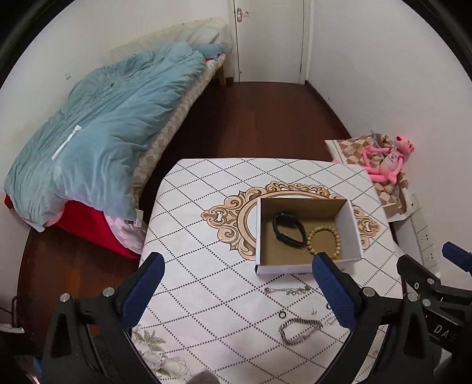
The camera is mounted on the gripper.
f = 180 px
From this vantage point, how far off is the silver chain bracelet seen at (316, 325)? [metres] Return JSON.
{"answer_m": 0.236}

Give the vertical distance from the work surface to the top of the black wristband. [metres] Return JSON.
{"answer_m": 0.032}

